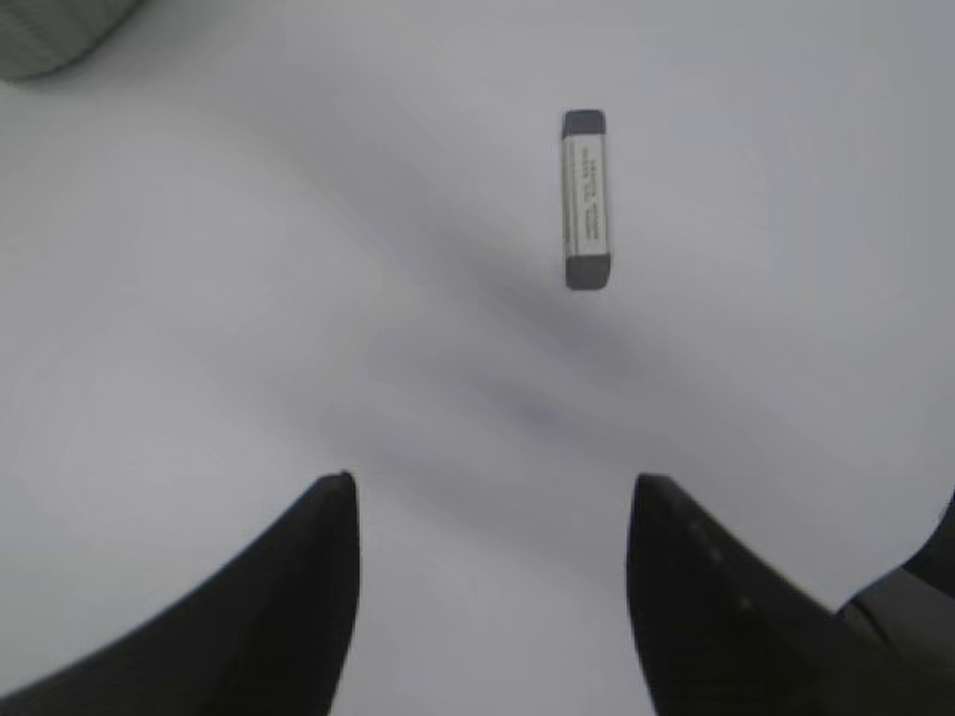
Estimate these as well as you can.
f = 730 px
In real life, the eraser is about 68 mm long.
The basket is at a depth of 228 mm.
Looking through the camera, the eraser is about 272 mm away.
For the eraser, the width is 16 mm.
